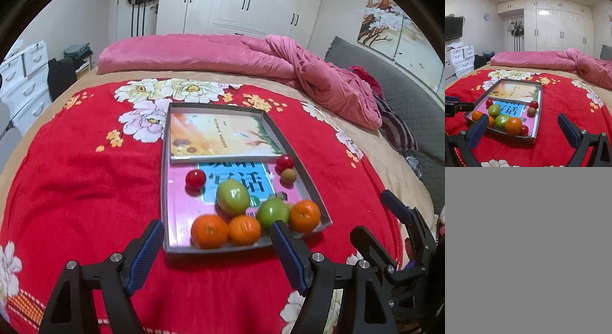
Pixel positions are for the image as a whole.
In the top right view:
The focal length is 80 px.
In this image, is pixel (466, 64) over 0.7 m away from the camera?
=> yes
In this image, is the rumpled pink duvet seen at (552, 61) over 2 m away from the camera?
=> no
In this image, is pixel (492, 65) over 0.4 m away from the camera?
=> yes
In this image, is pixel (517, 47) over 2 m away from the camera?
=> yes
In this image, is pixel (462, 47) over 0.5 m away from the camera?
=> yes
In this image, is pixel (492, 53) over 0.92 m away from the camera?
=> yes
